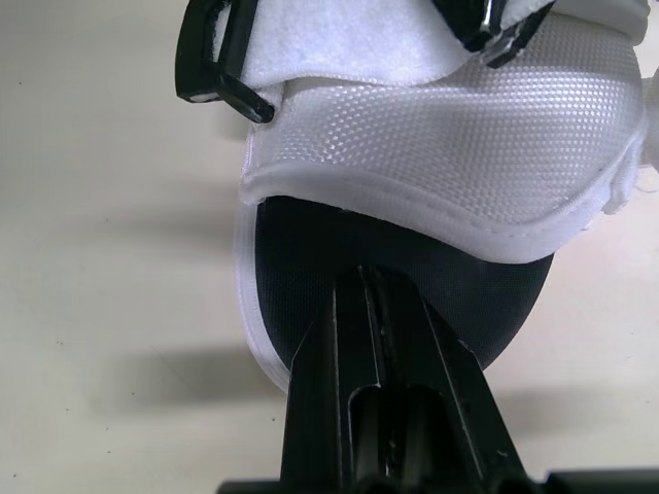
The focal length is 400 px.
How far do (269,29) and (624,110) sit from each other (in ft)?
0.266

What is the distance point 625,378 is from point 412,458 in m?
0.125

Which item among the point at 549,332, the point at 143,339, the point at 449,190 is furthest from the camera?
the point at 549,332

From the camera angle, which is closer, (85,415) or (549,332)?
(85,415)

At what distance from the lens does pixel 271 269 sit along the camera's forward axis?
0.109 metres

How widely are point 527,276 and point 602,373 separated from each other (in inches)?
2.30

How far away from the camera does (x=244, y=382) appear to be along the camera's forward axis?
111 mm

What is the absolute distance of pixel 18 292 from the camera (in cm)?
10.3

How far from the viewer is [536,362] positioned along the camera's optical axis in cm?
13.2

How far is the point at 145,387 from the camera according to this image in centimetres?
10.5

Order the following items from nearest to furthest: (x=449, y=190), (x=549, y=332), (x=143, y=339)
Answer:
(x=449, y=190) < (x=143, y=339) < (x=549, y=332)

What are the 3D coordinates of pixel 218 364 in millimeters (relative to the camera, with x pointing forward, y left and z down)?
(110, 31, 32)

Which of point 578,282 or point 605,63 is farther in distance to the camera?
point 578,282

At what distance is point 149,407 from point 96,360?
0.018 m

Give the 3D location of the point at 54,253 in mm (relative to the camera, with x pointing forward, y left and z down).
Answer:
(106, 74, 2)

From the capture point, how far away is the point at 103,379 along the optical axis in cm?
10.3

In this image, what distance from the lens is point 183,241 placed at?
0.380ft

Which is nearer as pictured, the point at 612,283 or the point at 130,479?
the point at 130,479

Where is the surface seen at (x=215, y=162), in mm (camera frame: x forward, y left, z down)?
(124, 35, -26)

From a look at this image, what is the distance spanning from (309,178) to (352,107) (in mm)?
17

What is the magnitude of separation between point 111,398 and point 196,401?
2.1 centimetres

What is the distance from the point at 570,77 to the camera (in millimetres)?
86

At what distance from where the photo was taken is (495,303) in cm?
11.1
